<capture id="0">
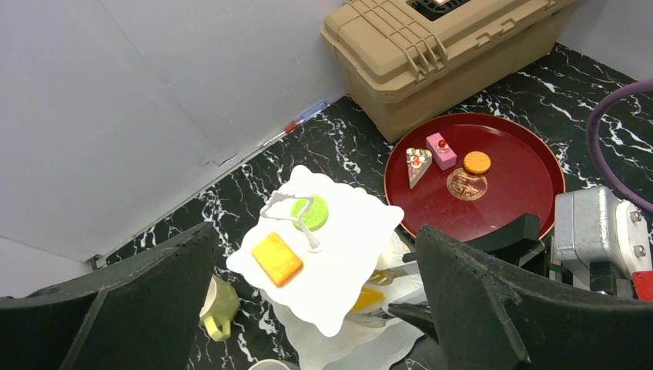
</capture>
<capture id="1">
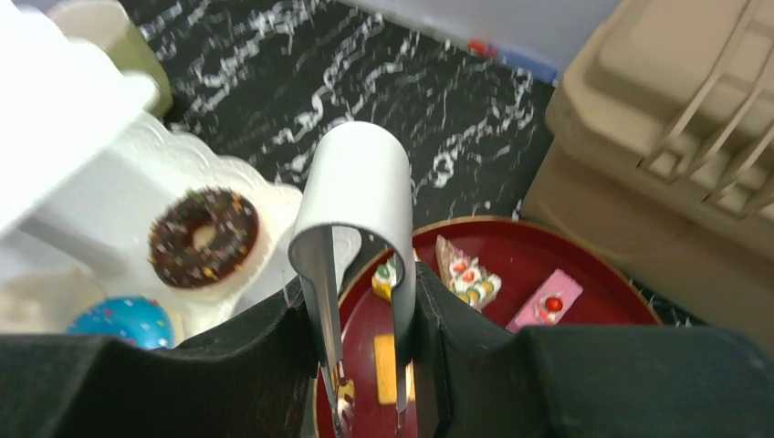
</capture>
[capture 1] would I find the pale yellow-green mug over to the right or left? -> left
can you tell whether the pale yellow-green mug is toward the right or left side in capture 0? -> left
